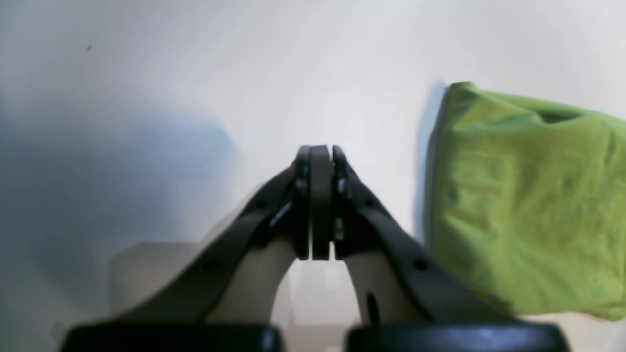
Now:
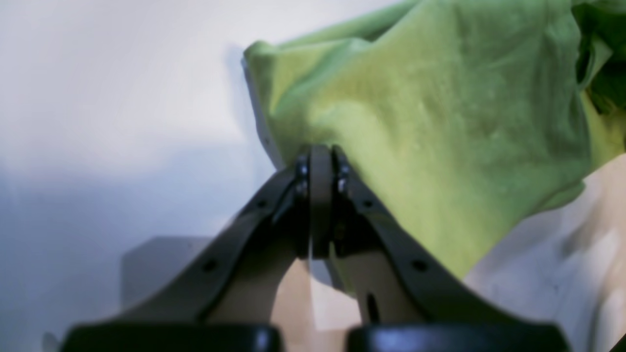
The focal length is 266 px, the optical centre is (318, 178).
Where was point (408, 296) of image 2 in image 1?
on the gripper
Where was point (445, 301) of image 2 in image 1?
on the gripper
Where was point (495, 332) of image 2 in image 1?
on the gripper
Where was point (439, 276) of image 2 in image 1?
on the gripper
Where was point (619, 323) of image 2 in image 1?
out of view
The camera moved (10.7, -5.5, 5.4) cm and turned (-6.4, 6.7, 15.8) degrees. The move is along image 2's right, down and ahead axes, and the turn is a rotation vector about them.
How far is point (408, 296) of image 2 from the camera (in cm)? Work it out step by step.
In image 1: it moves with the camera, so can't triangulate
Depth by eye ~ 5.5 cm
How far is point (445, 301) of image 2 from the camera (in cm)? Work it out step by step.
In image 1: it moves with the camera, so can't triangulate
Depth by eye ~ 5.3 cm
